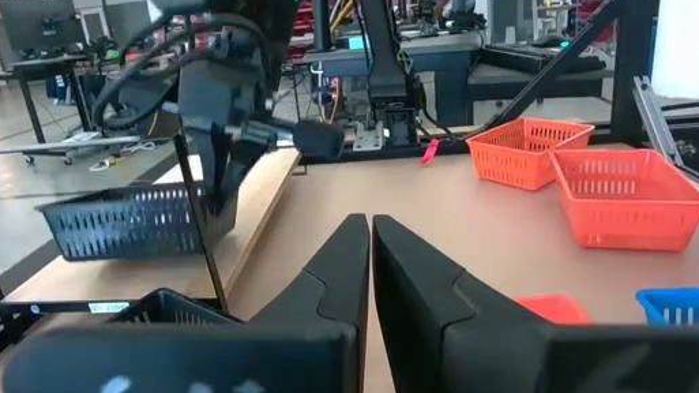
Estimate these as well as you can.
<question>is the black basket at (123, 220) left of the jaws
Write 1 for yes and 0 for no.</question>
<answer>1</answer>
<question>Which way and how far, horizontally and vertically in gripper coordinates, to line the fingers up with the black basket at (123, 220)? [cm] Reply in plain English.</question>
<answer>Move 18.5 cm left and 12.2 cm down.</answer>
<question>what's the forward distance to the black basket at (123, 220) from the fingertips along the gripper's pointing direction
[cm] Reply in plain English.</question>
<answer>The black basket at (123, 220): 23.3 cm.</answer>
